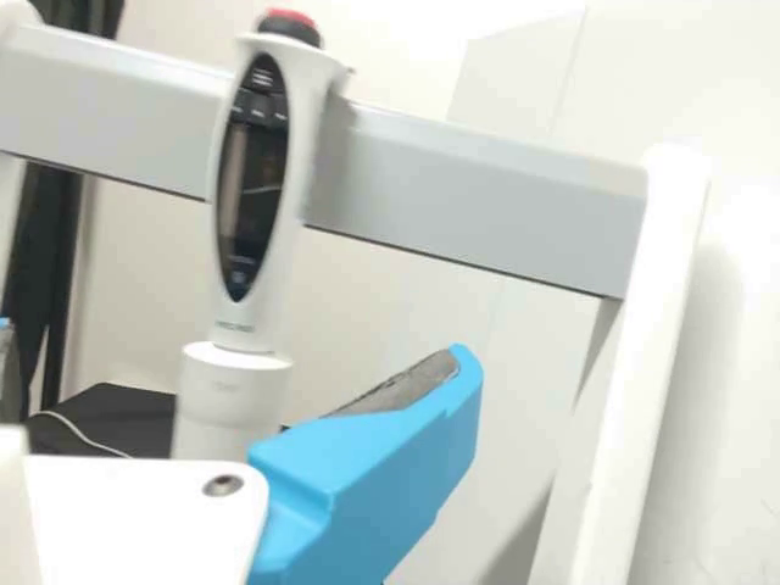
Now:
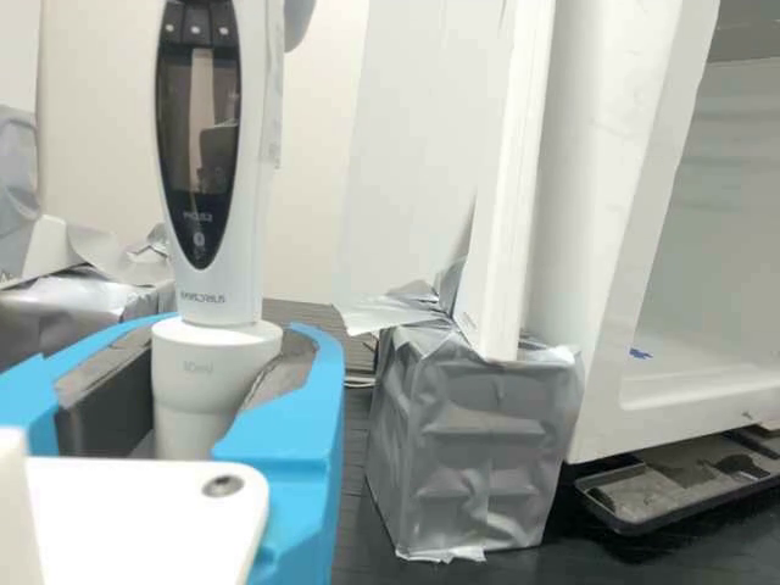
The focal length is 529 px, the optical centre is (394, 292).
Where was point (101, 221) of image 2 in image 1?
[143, 299]
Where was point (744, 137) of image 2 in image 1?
out of view
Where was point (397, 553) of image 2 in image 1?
out of view
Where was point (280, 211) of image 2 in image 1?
[323, 310]
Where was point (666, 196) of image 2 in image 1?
out of view
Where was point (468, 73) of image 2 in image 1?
[532, 352]
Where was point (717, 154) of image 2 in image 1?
out of view
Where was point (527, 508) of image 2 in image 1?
out of view
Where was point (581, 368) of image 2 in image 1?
out of view
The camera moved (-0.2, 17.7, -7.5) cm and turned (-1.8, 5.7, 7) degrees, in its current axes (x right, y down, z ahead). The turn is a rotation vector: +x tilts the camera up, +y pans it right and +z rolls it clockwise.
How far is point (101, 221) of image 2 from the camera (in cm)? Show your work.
Same point in image 1: (143, 299)
Lens distortion: small
With the camera's turn undone = (143, 299) rotated by (1.8, -5.7, -7) degrees = (77, 318)
Parallax in y = 318 − 221 = 97 px
Pixels from centre = 318 − 292 = 26 px
Depth = (focal length × move down − pixels from centre × move ahead) / parallax = (529 × 17.7 − 26 × (-7.5)) / 97 = (9363.3 − (-195)) / 97 = 9558.3 / 97 = 98.5 cm
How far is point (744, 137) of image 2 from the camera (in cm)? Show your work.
Same point in image 1: out of view, so can't triangulate
Estimated depth ≈ 50.8 cm
